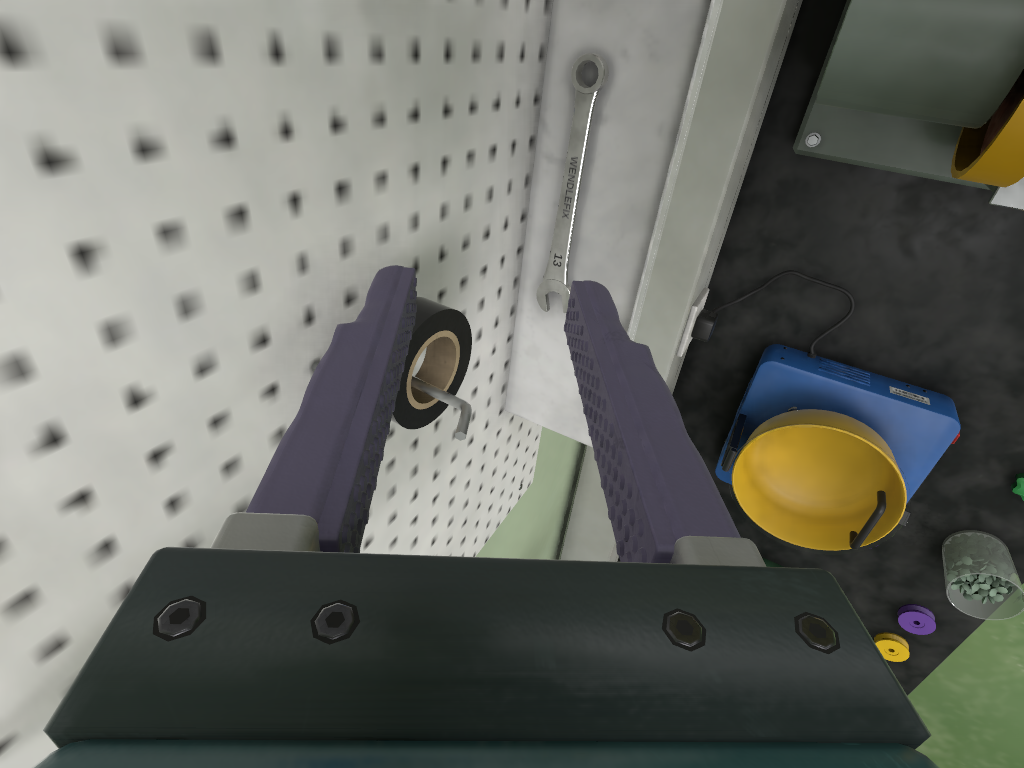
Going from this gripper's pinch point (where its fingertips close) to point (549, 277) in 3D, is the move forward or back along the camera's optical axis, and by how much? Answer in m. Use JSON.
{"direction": "forward", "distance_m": 0.239}

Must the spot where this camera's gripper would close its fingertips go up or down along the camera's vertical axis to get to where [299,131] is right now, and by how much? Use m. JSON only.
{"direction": "up", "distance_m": 0.068}

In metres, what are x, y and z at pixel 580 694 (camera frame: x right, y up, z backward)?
(0.007, -0.030, -0.052)

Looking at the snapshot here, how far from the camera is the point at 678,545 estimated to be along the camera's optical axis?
0.081m

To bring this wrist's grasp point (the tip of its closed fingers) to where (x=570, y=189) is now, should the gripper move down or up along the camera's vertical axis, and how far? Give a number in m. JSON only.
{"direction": "up", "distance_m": 0.105}

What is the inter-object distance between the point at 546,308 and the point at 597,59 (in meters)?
0.168

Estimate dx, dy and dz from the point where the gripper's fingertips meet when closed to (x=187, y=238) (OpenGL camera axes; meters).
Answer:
(-0.101, 0.022, -0.012)

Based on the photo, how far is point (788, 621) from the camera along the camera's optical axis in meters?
0.060

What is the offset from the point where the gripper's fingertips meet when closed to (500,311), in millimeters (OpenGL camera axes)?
(-3, 29, -248)

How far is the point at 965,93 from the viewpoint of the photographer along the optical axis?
0.488m

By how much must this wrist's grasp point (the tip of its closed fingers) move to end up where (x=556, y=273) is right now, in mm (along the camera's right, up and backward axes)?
(39, 56, -234)

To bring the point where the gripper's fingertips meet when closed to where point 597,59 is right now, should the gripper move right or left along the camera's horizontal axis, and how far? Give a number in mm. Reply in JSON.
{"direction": "right", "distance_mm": 56}

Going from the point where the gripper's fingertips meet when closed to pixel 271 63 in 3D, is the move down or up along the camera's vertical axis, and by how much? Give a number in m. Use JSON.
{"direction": "up", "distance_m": 0.082}

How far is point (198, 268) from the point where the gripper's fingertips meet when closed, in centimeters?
10.4

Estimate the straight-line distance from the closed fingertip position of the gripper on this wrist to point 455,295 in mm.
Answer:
184

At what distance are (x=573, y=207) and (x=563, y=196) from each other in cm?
1.0

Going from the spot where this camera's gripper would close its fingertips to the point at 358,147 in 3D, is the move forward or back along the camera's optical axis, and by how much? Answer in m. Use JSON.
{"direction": "forward", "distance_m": 0.063}

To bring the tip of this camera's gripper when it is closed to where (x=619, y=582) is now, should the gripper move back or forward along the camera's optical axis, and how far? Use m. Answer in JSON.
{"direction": "back", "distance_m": 0.104}

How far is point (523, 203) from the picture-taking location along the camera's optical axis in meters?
0.384
